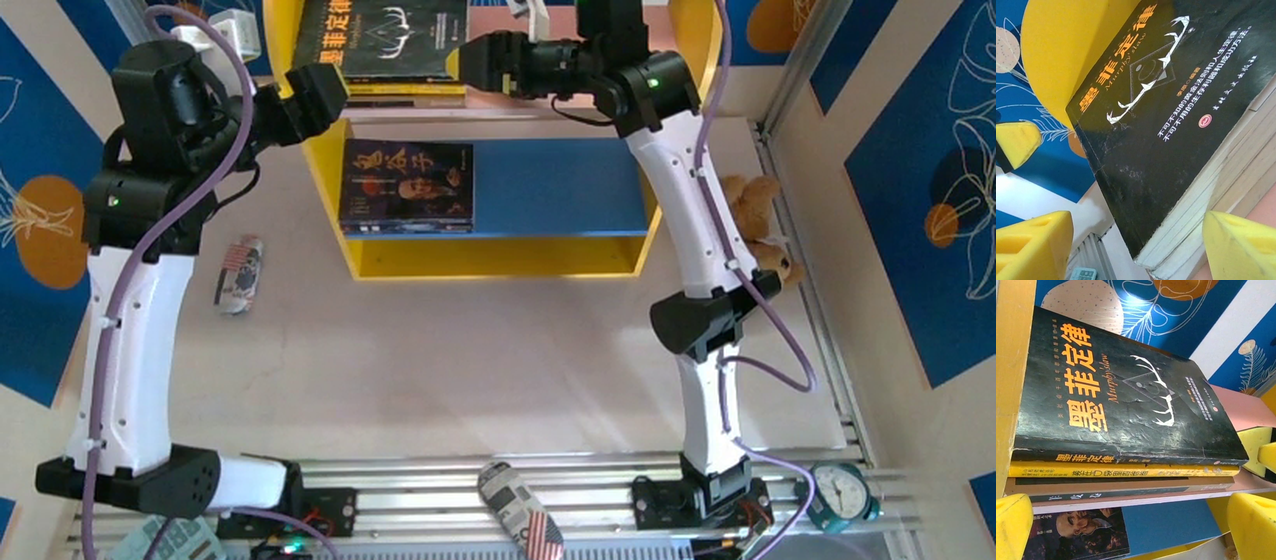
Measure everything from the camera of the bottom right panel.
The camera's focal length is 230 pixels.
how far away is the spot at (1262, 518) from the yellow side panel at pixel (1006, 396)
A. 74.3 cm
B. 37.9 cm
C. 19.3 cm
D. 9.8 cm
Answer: D
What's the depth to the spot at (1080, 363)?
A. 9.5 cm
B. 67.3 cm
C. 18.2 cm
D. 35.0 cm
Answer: C
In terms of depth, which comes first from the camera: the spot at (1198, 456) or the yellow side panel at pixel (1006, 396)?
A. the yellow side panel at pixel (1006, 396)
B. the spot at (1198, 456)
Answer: A
